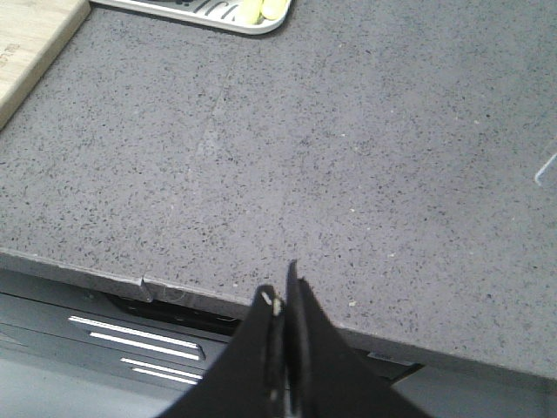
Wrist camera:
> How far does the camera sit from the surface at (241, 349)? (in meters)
around 0.081 m
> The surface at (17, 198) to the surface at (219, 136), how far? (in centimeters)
around 15.8 cm
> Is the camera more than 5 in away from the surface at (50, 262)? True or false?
true
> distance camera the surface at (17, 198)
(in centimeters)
around 32.0 cm
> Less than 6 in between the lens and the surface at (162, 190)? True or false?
false
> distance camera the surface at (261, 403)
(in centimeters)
around 6.4 cm
